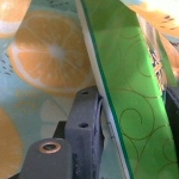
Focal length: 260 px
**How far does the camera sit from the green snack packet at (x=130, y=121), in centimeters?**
About 9.2 centimeters.

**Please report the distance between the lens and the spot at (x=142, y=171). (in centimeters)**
Around 8.9 centimeters.

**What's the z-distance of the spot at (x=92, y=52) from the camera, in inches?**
4.0 inches.

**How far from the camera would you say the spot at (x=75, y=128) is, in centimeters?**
The depth is 8.0 centimeters.

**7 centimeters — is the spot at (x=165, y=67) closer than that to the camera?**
no

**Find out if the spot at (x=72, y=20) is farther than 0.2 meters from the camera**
no

